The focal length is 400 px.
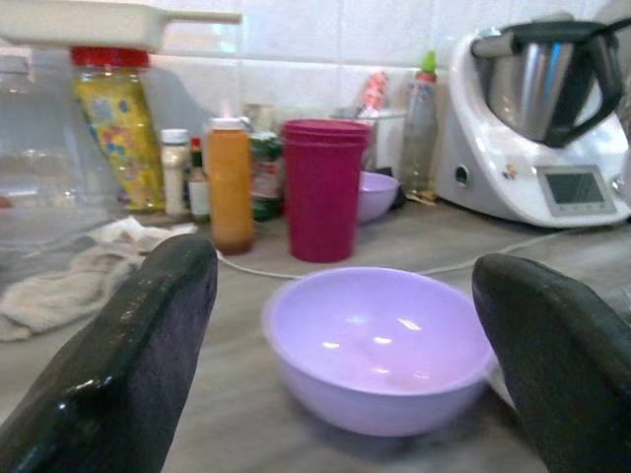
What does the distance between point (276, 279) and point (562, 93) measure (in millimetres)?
510

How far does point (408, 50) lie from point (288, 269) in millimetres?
548

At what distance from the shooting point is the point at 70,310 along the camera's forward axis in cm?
35.2

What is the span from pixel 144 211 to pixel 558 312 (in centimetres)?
63.6

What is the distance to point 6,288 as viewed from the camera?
384 millimetres

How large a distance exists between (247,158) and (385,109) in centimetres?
34.3

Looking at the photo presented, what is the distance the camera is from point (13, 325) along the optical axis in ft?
1.086

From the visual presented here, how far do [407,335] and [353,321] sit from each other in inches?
1.64

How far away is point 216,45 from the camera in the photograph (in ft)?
2.190

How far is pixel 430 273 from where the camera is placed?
464 mm

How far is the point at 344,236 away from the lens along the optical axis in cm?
48.8

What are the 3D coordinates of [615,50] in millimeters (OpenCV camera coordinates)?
(414, -259, 558)

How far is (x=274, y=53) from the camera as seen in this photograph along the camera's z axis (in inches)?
27.75

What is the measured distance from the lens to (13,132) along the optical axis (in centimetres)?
57.2

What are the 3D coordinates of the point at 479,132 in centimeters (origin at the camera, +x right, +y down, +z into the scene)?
(24.6, -15.9, 61.4)

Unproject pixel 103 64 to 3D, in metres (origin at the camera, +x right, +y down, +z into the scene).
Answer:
(-0.294, -0.232, 0.537)

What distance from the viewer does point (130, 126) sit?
583mm

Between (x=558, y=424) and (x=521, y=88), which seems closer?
(x=558, y=424)

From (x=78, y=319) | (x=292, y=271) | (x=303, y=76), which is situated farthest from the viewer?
(x=303, y=76)

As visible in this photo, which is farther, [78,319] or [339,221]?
[339,221]

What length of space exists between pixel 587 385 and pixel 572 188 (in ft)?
2.151

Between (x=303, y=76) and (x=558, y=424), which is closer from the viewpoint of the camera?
(x=558, y=424)

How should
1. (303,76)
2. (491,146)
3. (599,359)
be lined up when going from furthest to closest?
(303,76) → (491,146) → (599,359)
